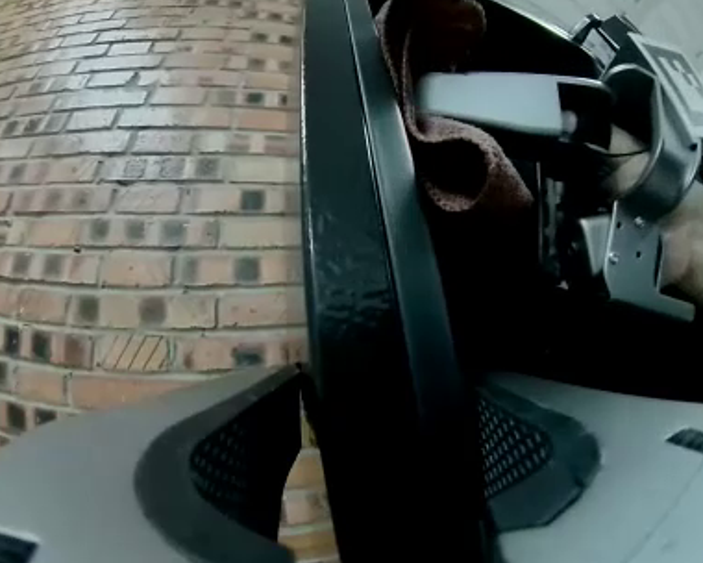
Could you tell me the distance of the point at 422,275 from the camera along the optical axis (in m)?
0.095

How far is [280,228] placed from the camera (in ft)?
1.413

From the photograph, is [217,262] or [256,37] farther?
[256,37]

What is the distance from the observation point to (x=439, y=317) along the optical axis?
0.308 feet

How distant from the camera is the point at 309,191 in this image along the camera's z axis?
0.307 feet

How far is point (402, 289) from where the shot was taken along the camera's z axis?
0.094m

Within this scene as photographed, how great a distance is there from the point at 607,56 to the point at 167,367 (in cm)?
69.8

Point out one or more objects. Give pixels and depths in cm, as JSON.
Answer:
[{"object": "stiff door", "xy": [348, 212], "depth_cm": 9.5}]

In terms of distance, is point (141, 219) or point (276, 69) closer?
point (141, 219)

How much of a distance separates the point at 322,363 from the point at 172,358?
37.1 cm

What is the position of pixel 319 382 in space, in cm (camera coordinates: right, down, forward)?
(-1.0, 3.1, 8.6)

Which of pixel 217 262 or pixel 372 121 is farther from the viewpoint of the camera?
pixel 217 262

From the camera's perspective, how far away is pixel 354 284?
91 mm

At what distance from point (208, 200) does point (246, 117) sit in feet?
0.616

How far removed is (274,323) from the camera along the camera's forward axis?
0.402m

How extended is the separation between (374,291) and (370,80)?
0.087m

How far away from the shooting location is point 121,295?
1.166ft

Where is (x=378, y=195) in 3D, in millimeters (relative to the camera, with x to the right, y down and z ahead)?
(10, -31, 97)
